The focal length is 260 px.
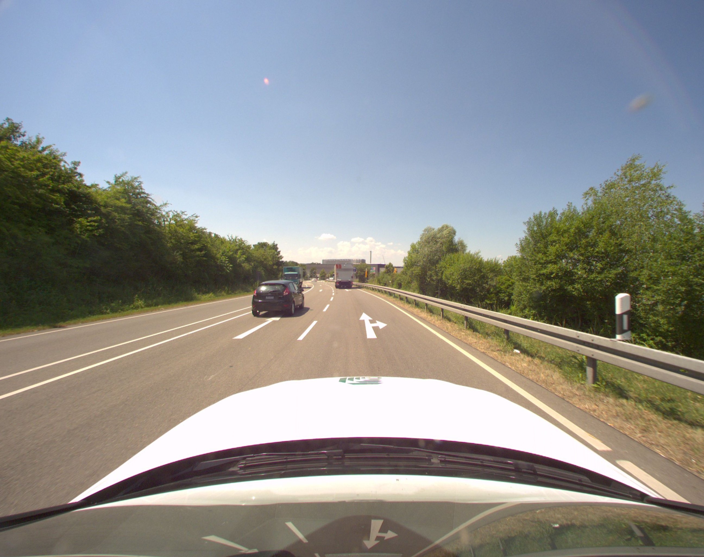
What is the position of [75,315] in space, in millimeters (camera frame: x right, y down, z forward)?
(-11901, 1602, 11146)

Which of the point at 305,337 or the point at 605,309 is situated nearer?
the point at 305,337

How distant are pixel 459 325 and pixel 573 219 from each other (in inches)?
471

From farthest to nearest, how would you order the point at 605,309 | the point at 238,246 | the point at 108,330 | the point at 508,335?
the point at 238,246, the point at 605,309, the point at 108,330, the point at 508,335

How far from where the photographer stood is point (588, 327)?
50.7 ft

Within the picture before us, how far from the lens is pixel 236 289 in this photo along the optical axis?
3027 centimetres

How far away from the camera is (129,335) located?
24.5 ft

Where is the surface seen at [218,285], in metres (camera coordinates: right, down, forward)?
(-14.52, 0.92, 27.69)

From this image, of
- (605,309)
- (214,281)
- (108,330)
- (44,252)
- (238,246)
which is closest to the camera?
(108,330)

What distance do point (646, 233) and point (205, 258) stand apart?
33187mm

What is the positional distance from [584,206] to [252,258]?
41625 millimetres

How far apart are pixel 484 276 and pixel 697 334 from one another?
15.6 meters

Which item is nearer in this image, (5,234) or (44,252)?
(5,234)

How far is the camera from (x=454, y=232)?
126 ft

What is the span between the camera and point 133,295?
16298mm

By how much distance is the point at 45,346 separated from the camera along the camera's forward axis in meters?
6.24

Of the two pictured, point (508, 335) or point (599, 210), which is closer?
point (508, 335)

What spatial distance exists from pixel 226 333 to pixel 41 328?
21.3 ft

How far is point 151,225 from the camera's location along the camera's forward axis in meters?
19.5

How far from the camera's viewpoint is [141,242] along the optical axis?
17772 millimetres

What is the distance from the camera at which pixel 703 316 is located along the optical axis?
10.1m

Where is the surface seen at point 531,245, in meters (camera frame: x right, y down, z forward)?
(10.74, -1.90, 16.22)

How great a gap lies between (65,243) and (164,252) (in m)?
6.66
